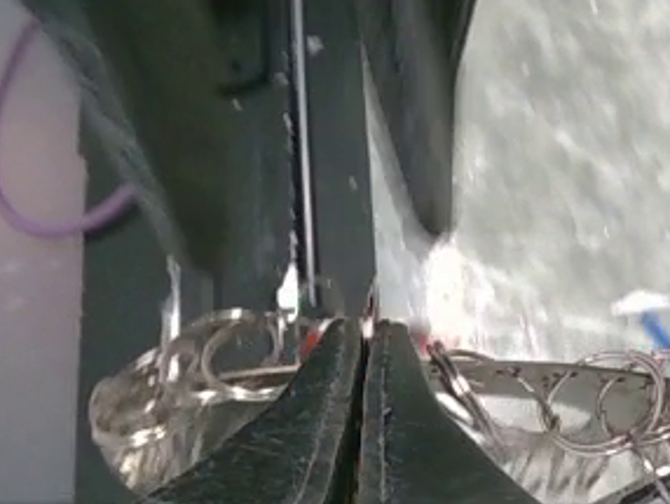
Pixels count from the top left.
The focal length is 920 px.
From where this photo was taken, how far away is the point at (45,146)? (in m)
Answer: Maybe 0.522 metres.
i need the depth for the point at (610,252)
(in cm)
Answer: I'd estimate 39.0 centimetres.
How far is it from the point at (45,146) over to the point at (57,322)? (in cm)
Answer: It comes to 10.5 centimetres.
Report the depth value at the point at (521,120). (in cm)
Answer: Roughly 42.5 centimetres from the viewpoint.
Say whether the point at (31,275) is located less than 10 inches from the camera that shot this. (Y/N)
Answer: N
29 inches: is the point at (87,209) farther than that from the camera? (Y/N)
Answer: N
